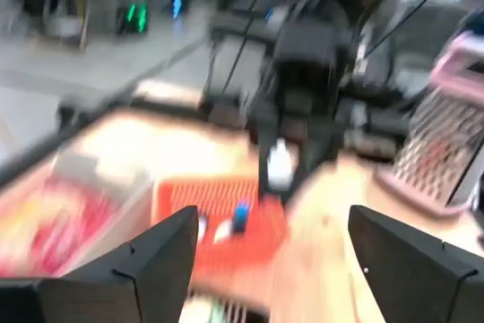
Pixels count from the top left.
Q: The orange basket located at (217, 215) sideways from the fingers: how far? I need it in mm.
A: About 52 mm left, I think.
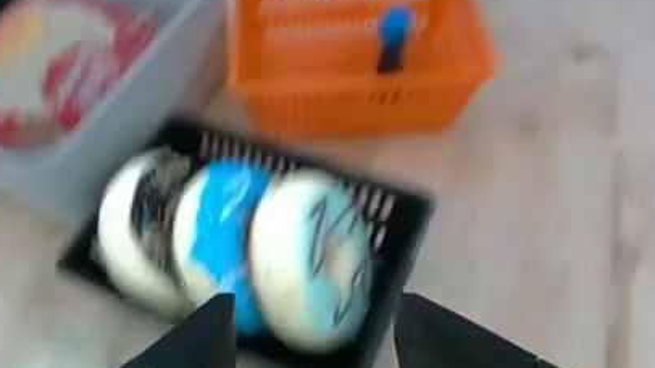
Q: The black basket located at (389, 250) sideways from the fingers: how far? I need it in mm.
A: About 53 mm right, I think.
